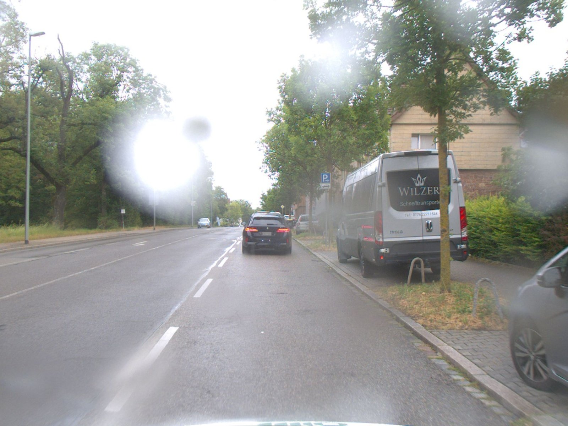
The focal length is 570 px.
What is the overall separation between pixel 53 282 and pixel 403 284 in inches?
289

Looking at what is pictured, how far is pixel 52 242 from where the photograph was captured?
30608 mm

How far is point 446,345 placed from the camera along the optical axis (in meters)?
6.75

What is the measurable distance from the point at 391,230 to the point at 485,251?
6.33 m

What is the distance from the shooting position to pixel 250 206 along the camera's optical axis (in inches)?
822

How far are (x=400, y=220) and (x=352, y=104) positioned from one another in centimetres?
1512

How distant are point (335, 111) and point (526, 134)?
12.5 meters

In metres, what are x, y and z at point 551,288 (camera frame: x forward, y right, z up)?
(4.76, 2.20, -0.59)

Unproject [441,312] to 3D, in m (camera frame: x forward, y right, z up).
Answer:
(8.33, 2.26, -1.38)

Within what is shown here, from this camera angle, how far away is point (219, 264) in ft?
55.0

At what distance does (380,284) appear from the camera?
12.1m

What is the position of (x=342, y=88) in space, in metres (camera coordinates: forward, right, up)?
(24.44, 2.49, 5.07)

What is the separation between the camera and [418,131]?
36514mm

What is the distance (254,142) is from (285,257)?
15.7m

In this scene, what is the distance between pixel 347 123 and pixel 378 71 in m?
15.5

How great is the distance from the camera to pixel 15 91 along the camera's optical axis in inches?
2354

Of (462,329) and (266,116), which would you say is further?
(266,116)

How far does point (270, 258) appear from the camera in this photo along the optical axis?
20.7 metres

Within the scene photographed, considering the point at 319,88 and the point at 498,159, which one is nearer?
the point at 319,88

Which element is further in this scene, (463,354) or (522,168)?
(522,168)

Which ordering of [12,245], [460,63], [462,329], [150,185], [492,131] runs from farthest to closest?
[150,185] > [492,131] > [12,245] > [460,63] > [462,329]

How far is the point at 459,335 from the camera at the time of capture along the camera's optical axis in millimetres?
7240

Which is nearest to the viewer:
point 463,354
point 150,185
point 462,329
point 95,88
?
point 463,354
